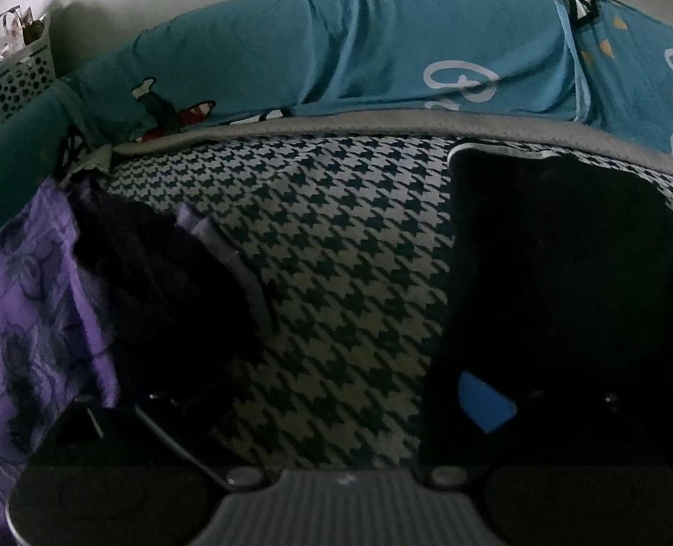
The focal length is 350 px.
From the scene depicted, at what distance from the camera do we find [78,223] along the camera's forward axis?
15.7 centimetres

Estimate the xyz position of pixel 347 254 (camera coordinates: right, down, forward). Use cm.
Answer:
(0.7, -1.2, 22.4)

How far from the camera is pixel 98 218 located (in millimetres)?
173

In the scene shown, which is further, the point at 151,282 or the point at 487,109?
the point at 487,109

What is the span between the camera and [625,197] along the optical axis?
0.175m

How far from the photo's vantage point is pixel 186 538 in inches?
1.59

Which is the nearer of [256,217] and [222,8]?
[256,217]

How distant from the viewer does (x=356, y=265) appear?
21.7 cm

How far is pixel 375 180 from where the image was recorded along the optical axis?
0.267 m

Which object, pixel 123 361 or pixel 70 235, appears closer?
pixel 123 361

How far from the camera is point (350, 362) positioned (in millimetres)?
176

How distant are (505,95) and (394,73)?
0.116 m

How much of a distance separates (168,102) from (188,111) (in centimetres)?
3.6

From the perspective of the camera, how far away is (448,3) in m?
0.250

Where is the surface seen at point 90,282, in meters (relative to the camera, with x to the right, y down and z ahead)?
(-0.104, 0.003, 0.120)

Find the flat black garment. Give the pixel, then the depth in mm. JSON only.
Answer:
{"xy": [562, 270], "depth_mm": 160}

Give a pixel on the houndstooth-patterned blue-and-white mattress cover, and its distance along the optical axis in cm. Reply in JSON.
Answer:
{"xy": [339, 260], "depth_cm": 22.1}

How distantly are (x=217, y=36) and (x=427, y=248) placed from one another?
348 millimetres

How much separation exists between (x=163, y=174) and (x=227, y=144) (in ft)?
0.262
